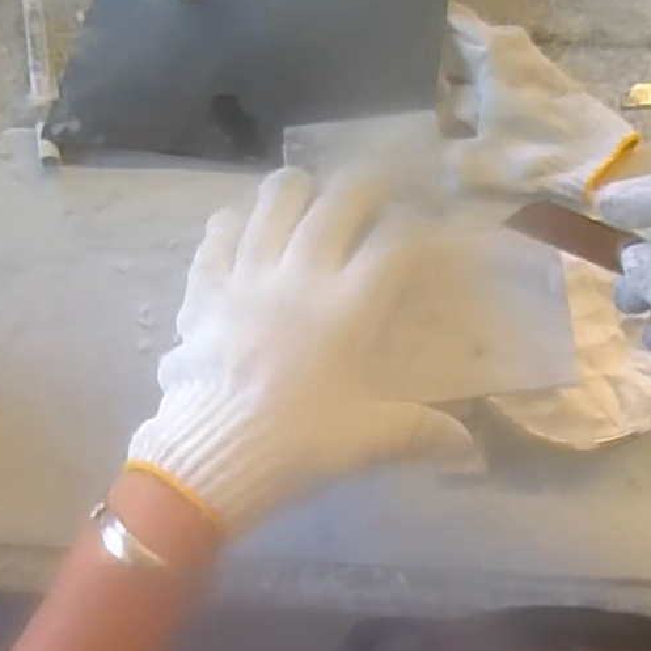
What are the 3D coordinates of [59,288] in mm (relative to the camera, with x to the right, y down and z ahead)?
(-188, -23, 584)

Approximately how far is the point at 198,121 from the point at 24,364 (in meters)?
0.21

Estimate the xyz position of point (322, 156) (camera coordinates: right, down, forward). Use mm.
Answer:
(0, -81, 396)

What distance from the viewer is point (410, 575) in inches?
20.28

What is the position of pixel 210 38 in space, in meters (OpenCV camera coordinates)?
(-0.080, -0.202, 0.594)

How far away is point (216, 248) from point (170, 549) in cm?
14.2

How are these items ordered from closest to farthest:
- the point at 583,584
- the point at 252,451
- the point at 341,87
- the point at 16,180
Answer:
the point at 252,451, the point at 583,584, the point at 341,87, the point at 16,180

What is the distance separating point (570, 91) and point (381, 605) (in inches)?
15.40

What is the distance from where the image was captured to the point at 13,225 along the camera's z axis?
0.61 meters

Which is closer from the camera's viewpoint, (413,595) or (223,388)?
(223,388)

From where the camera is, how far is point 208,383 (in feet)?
1.00

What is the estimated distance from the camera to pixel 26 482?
558mm

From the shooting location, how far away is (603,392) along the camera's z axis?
0.48 metres

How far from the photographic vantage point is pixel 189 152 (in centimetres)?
58.6

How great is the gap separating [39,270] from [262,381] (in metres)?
0.35

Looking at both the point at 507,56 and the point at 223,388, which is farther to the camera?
the point at 507,56

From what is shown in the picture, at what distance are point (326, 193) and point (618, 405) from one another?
0.24 meters

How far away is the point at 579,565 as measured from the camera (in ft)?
1.65

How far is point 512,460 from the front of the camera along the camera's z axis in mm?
515

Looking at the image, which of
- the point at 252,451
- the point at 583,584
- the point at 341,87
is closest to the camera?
the point at 252,451

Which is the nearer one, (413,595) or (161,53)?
(413,595)

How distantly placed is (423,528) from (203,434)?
10.52 inches

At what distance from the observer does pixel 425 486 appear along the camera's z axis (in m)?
0.52
